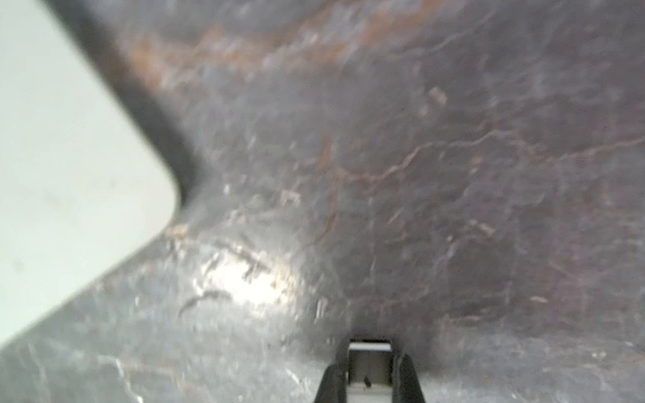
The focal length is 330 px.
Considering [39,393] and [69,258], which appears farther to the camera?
[39,393]

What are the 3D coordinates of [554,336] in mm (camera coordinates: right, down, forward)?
(64, 34, 84)

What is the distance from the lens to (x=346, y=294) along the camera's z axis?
0.298 feet

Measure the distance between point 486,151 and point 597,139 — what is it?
0.98 inches

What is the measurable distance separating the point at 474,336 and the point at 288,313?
0.172ft

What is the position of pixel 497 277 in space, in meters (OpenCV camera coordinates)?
(0.046, 0.018, 0.082)

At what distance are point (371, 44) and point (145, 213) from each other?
0.064 meters

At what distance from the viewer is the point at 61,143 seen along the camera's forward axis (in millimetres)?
81

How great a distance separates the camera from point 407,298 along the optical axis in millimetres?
88

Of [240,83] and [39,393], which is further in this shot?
[39,393]

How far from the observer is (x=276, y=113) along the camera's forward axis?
7.9 cm

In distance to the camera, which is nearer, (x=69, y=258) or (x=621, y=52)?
(x=621, y=52)

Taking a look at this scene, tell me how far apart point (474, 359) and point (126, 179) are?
0.100 metres

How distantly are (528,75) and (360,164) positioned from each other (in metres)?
0.041

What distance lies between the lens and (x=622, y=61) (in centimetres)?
6.4

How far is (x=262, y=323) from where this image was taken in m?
0.098

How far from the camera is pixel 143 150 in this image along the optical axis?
0.267 ft

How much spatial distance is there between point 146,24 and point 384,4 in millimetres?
52

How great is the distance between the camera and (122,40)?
0.261ft

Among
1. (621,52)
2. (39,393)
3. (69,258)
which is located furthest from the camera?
(39,393)

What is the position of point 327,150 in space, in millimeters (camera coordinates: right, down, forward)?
(2, -11, 80)

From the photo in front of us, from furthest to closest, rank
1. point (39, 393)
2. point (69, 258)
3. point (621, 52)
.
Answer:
point (39, 393) > point (69, 258) > point (621, 52)

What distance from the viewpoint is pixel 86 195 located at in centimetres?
8.3
